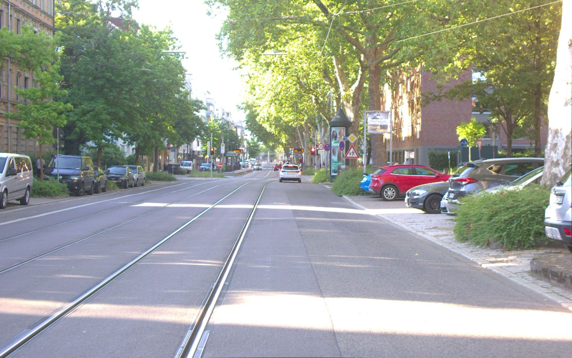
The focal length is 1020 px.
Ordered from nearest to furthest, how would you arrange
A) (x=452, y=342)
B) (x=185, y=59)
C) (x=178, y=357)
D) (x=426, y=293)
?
1. (x=178, y=357)
2. (x=452, y=342)
3. (x=426, y=293)
4. (x=185, y=59)

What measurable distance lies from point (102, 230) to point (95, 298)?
10.9 m

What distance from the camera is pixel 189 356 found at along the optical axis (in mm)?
8163

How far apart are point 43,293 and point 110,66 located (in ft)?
166

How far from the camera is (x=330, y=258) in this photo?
16545mm

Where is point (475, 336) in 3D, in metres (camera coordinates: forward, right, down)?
(9.34, 1.75, 1.47)

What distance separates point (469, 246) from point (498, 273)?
4110 mm

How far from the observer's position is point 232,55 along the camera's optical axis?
56.0 metres

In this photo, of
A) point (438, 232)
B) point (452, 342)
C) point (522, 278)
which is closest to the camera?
point (452, 342)

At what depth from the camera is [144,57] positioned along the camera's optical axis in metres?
62.4

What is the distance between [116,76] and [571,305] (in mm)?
50861

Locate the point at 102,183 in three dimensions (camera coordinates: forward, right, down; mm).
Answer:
(52567, -9323, 404)

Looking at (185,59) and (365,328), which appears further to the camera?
(185,59)

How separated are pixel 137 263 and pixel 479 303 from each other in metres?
5.86

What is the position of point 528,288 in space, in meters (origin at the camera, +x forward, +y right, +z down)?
(13.33, 3.19, 1.47)

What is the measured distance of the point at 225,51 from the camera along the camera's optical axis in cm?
5639

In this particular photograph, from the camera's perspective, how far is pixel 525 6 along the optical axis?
147 feet

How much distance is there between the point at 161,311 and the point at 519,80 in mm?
46593

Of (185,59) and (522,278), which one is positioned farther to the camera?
(185,59)

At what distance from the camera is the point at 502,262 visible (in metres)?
16.4

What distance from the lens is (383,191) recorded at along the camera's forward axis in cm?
4251

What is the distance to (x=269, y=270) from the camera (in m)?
14.7

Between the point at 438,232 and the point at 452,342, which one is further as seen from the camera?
the point at 438,232
